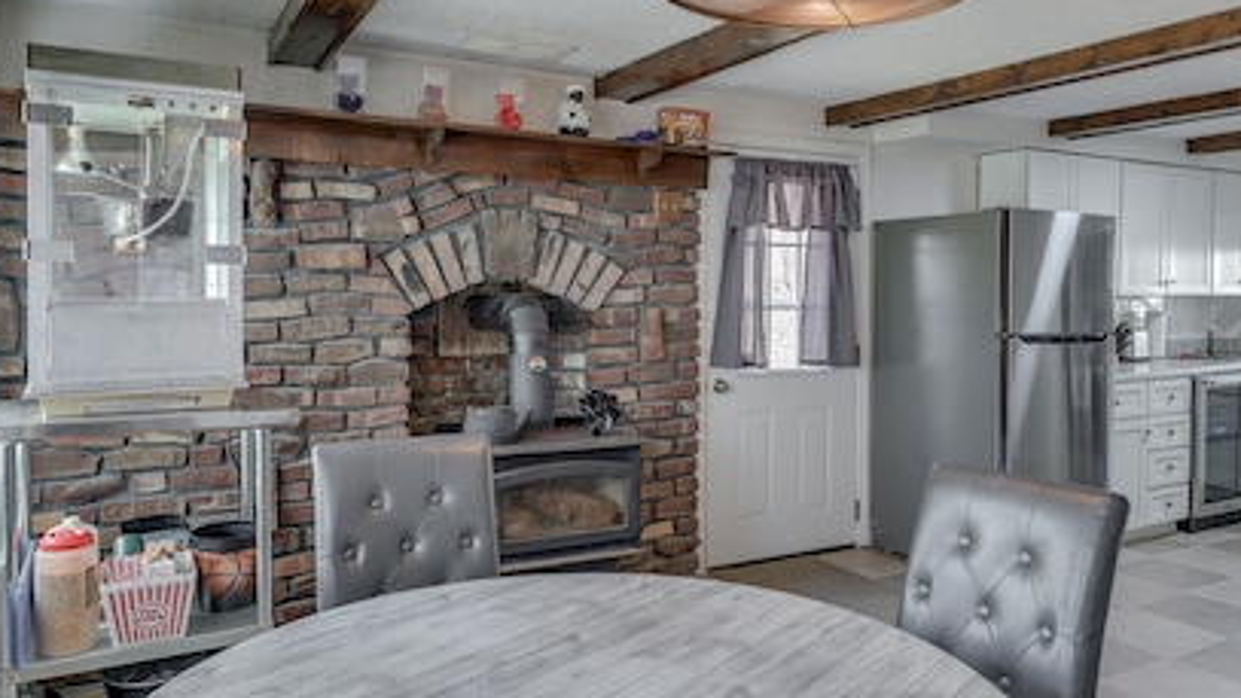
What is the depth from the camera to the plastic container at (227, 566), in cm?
287.3
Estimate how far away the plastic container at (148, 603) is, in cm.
264.5
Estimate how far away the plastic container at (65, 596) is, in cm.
253.3
